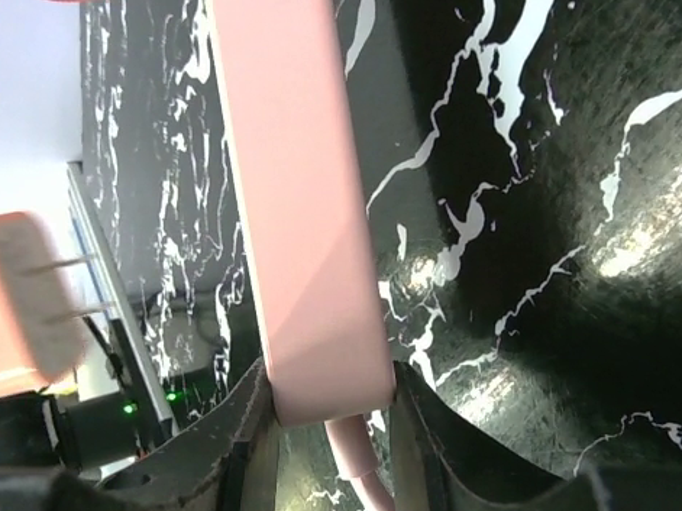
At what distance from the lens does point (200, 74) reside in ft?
0.921

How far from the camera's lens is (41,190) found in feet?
2.205

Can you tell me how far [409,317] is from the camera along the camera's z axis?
0.174 m

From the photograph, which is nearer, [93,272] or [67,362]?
[67,362]

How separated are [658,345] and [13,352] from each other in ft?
0.451

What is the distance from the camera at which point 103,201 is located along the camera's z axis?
20.92 inches

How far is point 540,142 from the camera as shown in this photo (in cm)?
12.6

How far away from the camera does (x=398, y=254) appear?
0.174 meters

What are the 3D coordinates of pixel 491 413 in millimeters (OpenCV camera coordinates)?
(41, 43, 151)

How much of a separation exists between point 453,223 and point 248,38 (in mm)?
69

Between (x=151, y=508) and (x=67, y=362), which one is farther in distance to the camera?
(x=67, y=362)

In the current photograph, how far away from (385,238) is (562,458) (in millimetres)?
81

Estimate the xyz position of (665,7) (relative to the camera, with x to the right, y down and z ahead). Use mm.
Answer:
(57, -43, 101)

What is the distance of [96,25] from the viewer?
0.436m

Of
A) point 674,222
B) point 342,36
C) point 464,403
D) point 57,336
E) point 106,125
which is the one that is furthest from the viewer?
point 106,125

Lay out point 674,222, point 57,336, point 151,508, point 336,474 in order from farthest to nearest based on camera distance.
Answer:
point 336,474
point 57,336
point 674,222
point 151,508

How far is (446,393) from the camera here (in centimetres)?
16.5

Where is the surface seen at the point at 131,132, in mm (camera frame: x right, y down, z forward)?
(-148, -86, 405)

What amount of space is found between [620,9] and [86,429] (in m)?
0.498

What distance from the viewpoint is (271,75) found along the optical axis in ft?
0.400

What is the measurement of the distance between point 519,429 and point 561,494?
11.1 centimetres

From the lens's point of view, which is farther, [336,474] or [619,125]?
[336,474]

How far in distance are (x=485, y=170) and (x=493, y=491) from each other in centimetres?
9.2
